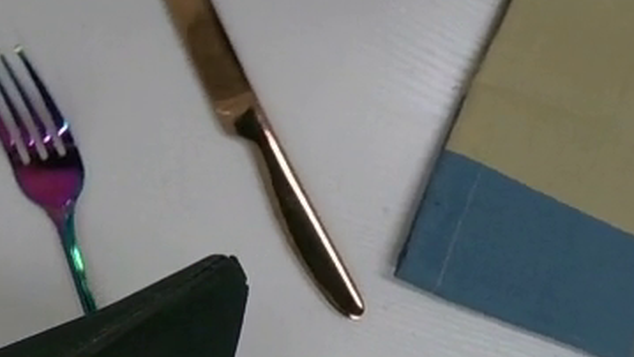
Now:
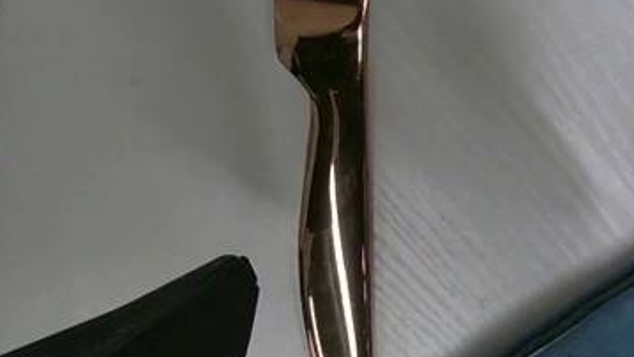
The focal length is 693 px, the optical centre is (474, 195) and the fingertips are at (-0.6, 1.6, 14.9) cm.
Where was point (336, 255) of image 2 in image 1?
[305, 214]
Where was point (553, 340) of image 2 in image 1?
[423, 198]
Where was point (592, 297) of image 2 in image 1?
[428, 171]
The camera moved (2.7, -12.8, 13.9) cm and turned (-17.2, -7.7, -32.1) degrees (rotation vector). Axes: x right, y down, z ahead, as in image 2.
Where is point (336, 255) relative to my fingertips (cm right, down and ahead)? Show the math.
Same point in image 1: (305, 214)
Lens distortion: small
Corrected for the turn = (305, 214) rotated by (17.2, 7.7, 32.1) degrees = (465, -58)
Parallax in y = -58 − 255 = -313 px
Pixels from centre = -58 − 195 = -253 px
Depth = (focal length × move down − pixels from centre × move ahead) / parallax = (693 × (-12.8) − (-253) × 13.9) / (-313) = (-8870.4 − (-3516.7)) / (-313) = -5353.7 / (-313) = 17.1 cm
Right of the camera = (x − centre x) × depth / focal length = (336 − 474) × 17.1 / 693 = -3.4 cm
Down from the camera = (y − centre y) × depth / focal length = (255 − 195) × 17.1 / 693 = 1.5 cm
Offset = (right, down, depth) − fingertips = (-3.4, 1.5, 17.1) − (-0.6, 1.6, 14.9) = (-2.8, -0.1, 2.2) cm
Would closing now pinch that exact spot? maybe
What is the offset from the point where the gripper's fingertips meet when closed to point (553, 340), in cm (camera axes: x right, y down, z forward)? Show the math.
Same point in image 1: (423, 198)
Lens distortion: small
Corrected for the turn = (423, 198) rotated by (17.2, 7.7, 32.1) degrees = (578, -8)
Parallax in y = -8 − 340 = -348 px
Pixels from centre = -8 − 195 = -203 px
Depth = (focal length × move down − pixels from centre × move ahead) / parallax = (693 × (-12.8) − (-203) × 13.9) / (-348) = (-8870.4 − (-2821.7)) / (-348) = -6048.7 / (-348) = 17.4 cm
Right of the camera = (x − centre x) × depth / focal length = (553 − 474) × 17.4 / 693 = 2.0 cm
Down from the camera = (y − centre y) × depth / focal length = (340 − 195) × 17.4 / 693 = 3.6 cm
Offset = (right, down, depth) − fingertips = (2.0, 3.6, 17.4) − (-0.6, 1.6, 14.9) = (2.6, 2.0, 2.5) cm
Would closing now pinch that exact spot? no
